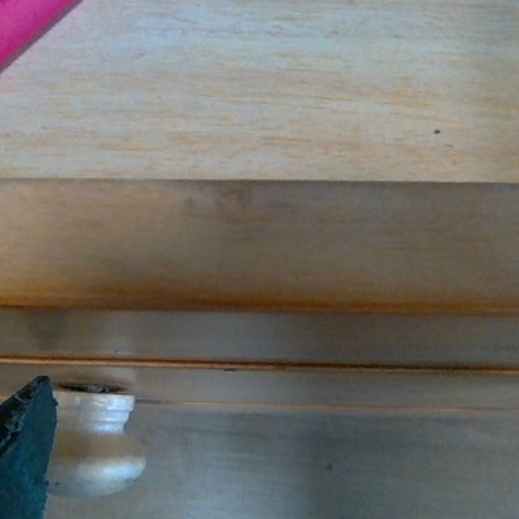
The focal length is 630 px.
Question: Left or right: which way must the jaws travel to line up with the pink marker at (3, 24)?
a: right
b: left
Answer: b

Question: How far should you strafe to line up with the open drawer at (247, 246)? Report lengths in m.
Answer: 0.008 meters left

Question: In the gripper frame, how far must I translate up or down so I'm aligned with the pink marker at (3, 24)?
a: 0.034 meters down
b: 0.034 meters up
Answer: b

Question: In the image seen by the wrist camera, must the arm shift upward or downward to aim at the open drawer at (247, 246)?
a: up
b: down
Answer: a

